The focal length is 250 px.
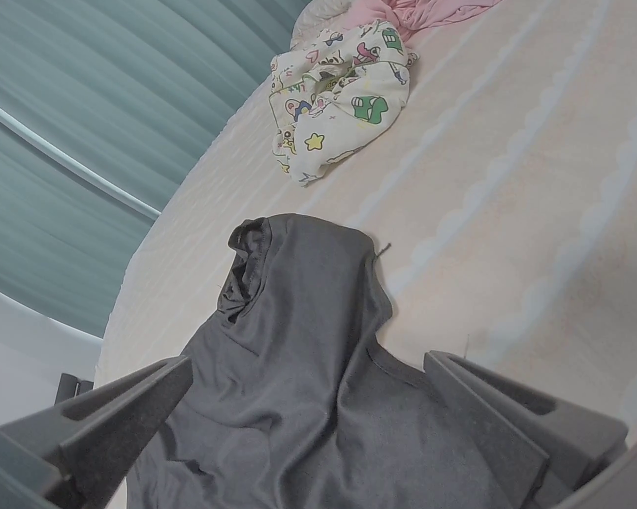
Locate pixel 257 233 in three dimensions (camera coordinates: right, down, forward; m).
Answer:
(-0.082, -0.027, 0.334)

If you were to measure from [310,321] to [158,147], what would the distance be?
1.587 meters

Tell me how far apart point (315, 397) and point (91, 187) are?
6.043 ft

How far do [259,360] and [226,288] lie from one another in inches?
4.39

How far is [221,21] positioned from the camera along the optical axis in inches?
39.04

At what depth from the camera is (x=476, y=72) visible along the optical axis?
205 millimetres

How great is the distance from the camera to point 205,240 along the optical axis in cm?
49.8

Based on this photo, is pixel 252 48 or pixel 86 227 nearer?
pixel 252 48

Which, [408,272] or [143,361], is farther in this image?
[143,361]

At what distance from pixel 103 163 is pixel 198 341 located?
156.7 cm

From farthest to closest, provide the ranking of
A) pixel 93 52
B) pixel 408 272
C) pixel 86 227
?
1. pixel 86 227
2. pixel 93 52
3. pixel 408 272

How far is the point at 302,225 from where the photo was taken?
0.256 meters

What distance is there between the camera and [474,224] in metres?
0.161

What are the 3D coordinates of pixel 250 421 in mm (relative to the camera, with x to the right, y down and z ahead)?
(-57, 147, 198)

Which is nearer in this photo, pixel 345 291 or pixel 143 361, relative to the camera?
pixel 345 291

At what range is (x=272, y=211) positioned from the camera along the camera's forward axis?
1.157 feet

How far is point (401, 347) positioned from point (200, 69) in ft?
5.254

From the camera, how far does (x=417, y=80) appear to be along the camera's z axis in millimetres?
264

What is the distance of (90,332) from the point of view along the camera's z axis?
184.3 centimetres

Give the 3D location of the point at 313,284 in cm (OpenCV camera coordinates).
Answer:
(-0.4, 2.6, 22.2)

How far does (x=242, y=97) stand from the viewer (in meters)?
1.292

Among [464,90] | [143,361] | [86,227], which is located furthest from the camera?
[86,227]

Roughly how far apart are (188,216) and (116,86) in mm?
1107
